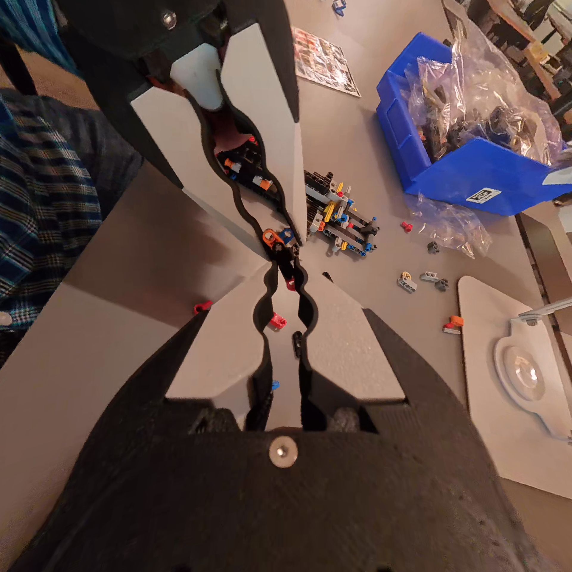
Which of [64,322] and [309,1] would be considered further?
[309,1]

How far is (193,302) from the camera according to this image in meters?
0.193

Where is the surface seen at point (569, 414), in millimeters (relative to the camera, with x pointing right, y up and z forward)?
(345, -157, 292)

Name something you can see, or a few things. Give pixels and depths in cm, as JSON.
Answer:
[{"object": "grey tabletop", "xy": [139, 247], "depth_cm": 19.4}]

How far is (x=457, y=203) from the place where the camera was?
1.299ft

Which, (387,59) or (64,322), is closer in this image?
(64,322)

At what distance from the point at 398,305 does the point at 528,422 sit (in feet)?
0.631

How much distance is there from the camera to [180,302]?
189 millimetres

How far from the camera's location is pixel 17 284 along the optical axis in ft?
0.538

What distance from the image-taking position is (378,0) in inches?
27.13

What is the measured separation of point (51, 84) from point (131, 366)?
5.118ft

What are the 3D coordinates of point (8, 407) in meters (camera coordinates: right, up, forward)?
(-0.156, -0.068, 0.135)

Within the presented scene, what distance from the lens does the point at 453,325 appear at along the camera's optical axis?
0.281 m

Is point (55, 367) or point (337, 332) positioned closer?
point (337, 332)

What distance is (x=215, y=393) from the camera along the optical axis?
0.210ft

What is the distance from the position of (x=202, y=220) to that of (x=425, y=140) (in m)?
0.352

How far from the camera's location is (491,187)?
0.359 metres

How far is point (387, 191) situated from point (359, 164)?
0.057m
